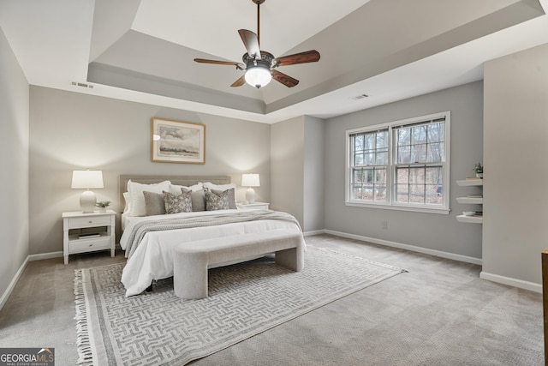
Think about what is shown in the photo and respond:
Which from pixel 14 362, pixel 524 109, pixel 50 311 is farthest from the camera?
pixel 524 109

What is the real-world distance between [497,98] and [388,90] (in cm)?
138

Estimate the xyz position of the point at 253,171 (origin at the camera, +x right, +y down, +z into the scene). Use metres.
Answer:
(-0.48, -0.28, 6.20)

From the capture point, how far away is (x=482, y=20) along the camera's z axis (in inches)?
104

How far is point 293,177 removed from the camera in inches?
231

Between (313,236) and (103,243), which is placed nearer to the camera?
(103,243)

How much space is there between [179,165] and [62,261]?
2306 millimetres

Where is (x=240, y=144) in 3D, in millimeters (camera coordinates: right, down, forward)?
(-750, -854, 5977)

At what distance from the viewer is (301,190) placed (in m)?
5.66

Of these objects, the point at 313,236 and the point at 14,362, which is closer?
the point at 14,362

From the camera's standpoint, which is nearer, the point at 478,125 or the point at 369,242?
the point at 478,125

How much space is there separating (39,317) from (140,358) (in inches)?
46.8

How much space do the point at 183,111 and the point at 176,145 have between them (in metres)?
0.68

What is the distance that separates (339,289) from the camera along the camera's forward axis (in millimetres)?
2867

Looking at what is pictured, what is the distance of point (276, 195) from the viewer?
20.7ft

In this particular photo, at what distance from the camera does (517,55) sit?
2.97 m

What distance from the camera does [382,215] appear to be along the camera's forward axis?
496 centimetres

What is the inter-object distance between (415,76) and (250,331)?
3.64m

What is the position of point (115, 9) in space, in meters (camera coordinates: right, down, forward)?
(-1.58, -1.72, 2.67)

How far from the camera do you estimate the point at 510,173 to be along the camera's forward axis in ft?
9.87

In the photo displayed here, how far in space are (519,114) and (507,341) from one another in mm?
2358

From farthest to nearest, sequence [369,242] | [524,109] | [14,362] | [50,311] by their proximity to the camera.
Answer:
[369,242] → [524,109] → [50,311] → [14,362]

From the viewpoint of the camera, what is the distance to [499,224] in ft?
10.1
